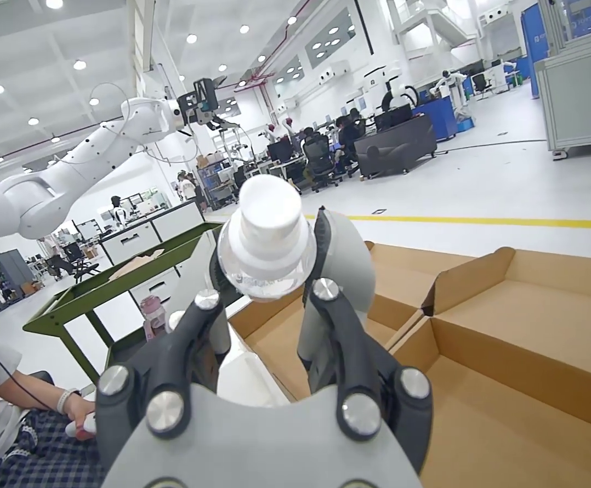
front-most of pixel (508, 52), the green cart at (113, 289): the green cart at (113, 289)
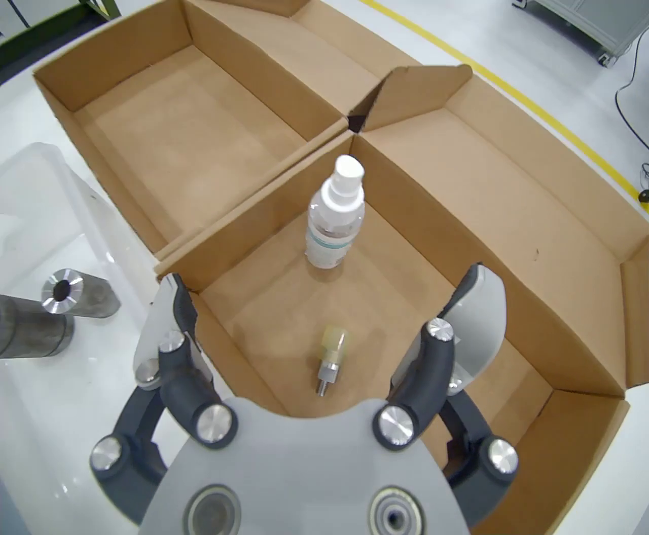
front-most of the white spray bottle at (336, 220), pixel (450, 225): the white spray bottle at (336, 220)
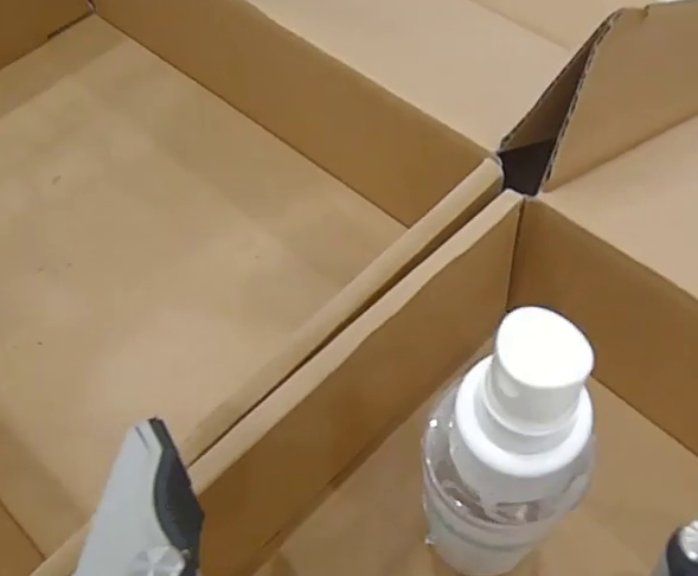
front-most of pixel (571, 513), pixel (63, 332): pixel (571, 513)
